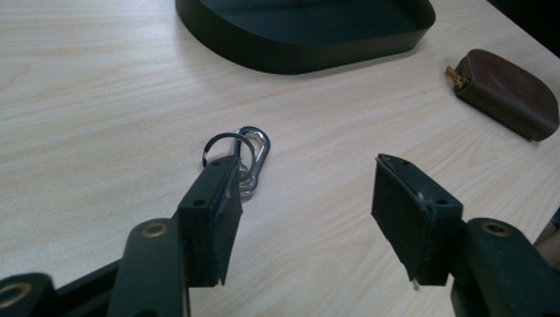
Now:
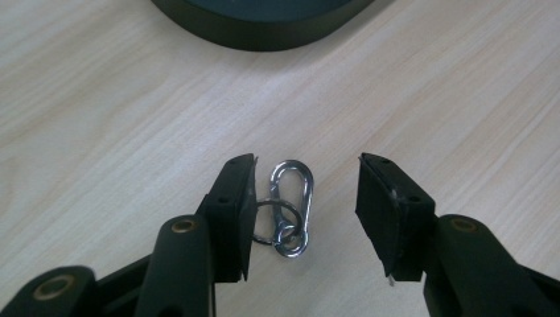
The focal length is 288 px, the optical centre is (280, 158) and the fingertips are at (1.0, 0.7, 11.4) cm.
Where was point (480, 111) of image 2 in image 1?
[401, 147]
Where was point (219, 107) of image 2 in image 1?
[208, 87]
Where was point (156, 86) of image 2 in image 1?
[166, 62]
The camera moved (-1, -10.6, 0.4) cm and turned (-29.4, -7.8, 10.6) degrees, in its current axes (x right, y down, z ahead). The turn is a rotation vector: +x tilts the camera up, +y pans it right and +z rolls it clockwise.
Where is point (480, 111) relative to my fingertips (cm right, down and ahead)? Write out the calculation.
Same point in image 1: (401, 147)
Lens distortion: small
Corrected for the turn = (401, 147) rotated by (29.4, 7.8, -10.6) degrees = (461, -63)
Shift in y = -63 - 111 = -174 px
Pixels from centre = -63 - 158 = -221 px
Depth = (focal length · move down - pixels from centre · move ahead) / shift = (288 · (-10.6) - (-221) · 0.4) / (-174) = (-3052.8 - (-88.4)) / (-174) = -2964.4 / (-174) = 17.0 cm
Right of the camera = (x - centre x) · depth / focal length = (480 - 280) · 17.0 / 288 = 11.8 cm
Down from the camera = (y - centre y) · depth / focal length = (111 - 158) · 17.0 / 288 = -2.8 cm
Offset = (right, down, depth) - fingertips = (11.8, -2.8, 17.0) - (1.0, 0.7, 11.4) = (10.8, -3.5, 5.6) cm
If I closed now, would that point be between the fingertips? no
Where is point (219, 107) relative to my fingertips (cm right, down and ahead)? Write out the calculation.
Same point in image 1: (208, 87)
Lens distortion: small
Corrected for the turn = (208, 87) rotated by (29.4, 7.8, -10.6) degrees = (203, -88)
Shift in y = -88 - 107 = -195 px
Pixels from centre = -88 - 158 = -246 px
Depth = (focal length · move down - pixels from centre · move ahead) / shift = (288 · (-10.6) - (-246) · 0.4) / (-195) = (-3052.8 - (-98.4)) / (-195) = -2954.4 / (-195) = 15.2 cm
Right of the camera = (x - centre x) · depth / focal length = (219 - 280) · 15.2 / 288 = -3.2 cm
Down from the camera = (y - centre y) · depth / focal length = (107 - 158) · 15.2 / 288 = -2.7 cm
Offset = (right, down, depth) - fingertips = (-3.2, -2.7, 15.2) - (1.0, 0.7, 11.4) = (-4.2, -3.4, 3.8) cm
If I closed now, would that point be between the fingertips? no
